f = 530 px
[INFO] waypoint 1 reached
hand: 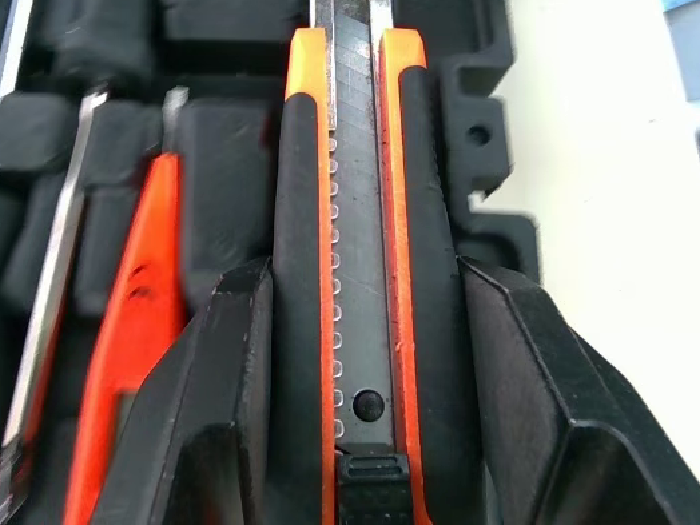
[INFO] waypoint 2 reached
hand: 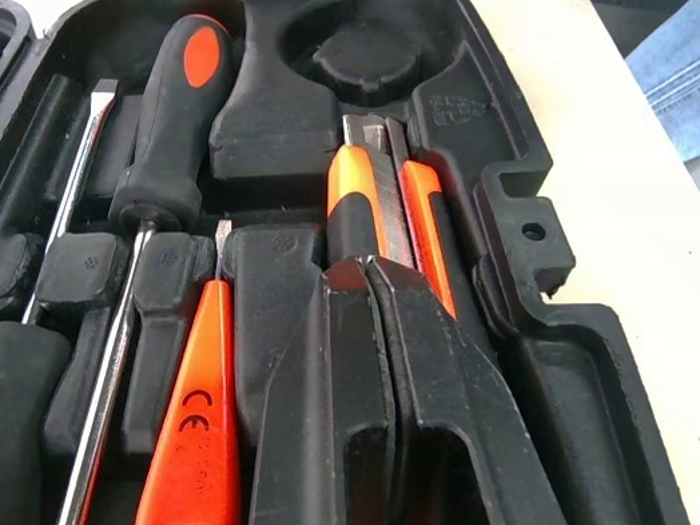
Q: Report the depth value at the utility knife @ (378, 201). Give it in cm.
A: About 12.7 centimetres from the camera.
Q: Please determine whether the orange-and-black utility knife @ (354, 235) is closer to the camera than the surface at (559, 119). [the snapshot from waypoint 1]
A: Yes.
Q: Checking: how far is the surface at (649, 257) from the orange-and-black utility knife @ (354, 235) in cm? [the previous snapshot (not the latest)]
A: About 8.6 centimetres apart.
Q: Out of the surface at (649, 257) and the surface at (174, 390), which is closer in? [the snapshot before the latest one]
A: Looks like the surface at (174, 390).
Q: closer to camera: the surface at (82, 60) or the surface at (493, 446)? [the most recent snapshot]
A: The surface at (493, 446), I think.
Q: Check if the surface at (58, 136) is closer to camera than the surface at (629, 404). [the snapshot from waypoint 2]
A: No.
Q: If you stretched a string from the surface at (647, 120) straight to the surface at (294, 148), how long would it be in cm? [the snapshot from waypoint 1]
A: About 10.8 centimetres, straight-line.
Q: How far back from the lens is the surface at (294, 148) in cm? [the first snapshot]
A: About 9.9 centimetres.
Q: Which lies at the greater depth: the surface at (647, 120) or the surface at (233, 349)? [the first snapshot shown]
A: Farther: the surface at (647, 120)
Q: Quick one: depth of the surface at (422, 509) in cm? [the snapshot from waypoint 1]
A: 7.7 centimetres from the camera.
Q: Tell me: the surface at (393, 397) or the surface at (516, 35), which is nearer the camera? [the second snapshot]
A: Should be the surface at (393, 397).
